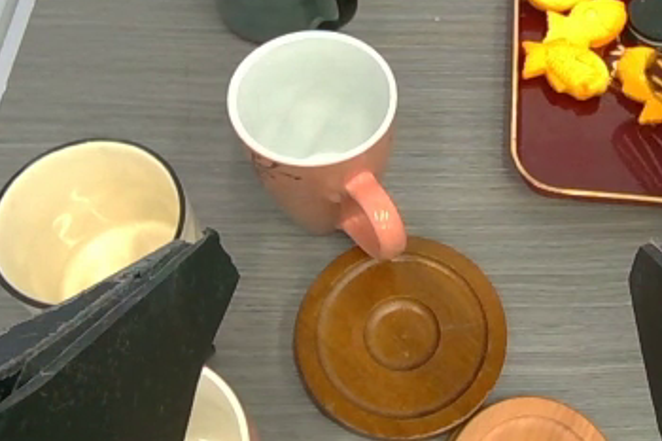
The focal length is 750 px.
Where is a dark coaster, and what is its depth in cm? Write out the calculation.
Position in the image: (400, 335)
Opposite edges: (294, 338), (505, 338)
Apparent span = 505 − 294 = 211 px
Physical span ≈ 11.0 cm
Distance from the camera = focal length × physical span ÷ apparent span = 750 × 11.0 ÷ 211 = 39.1 cm
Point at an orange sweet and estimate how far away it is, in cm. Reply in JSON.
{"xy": [640, 69], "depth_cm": 48.7}
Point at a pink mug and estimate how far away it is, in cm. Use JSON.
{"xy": [311, 120], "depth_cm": 42.0}
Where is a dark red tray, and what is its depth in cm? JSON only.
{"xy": [651, 165], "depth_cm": 47.1}
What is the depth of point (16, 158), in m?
0.45
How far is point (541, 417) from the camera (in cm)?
37.3
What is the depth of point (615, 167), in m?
0.47
